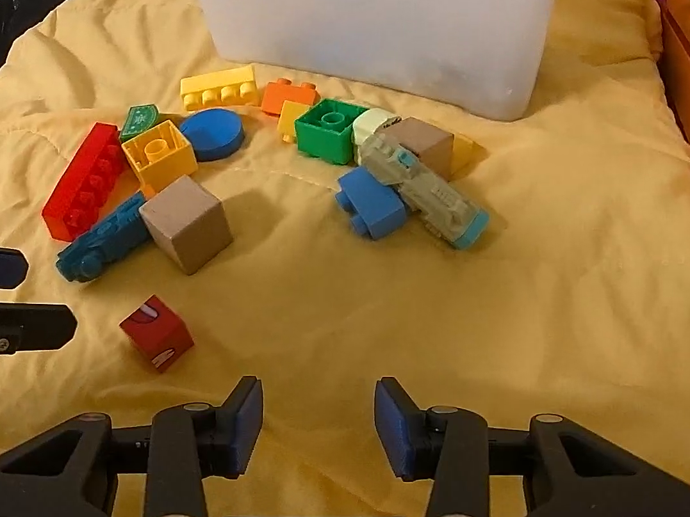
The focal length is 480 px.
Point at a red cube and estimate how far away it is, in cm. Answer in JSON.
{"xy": [156, 332], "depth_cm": 17.8}
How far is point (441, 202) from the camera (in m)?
0.199
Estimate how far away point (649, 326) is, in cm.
17.4
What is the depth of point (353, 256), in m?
0.212
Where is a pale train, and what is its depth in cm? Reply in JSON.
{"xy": [421, 188], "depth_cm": 19.9}
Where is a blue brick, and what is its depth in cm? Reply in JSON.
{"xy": [369, 204], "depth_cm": 21.1}
